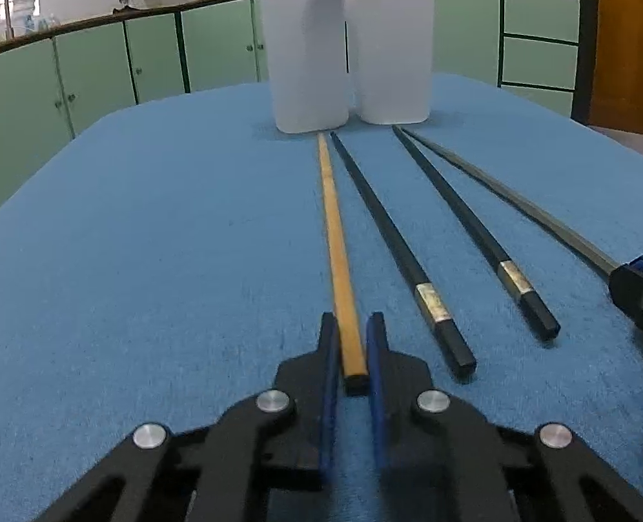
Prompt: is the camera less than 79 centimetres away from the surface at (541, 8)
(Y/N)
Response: N

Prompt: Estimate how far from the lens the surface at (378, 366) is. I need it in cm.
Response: 10.1

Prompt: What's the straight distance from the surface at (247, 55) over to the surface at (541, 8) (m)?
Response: 1.464

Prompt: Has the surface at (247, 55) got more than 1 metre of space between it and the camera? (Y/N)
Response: Y

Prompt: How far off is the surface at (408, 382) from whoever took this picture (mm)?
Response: 95

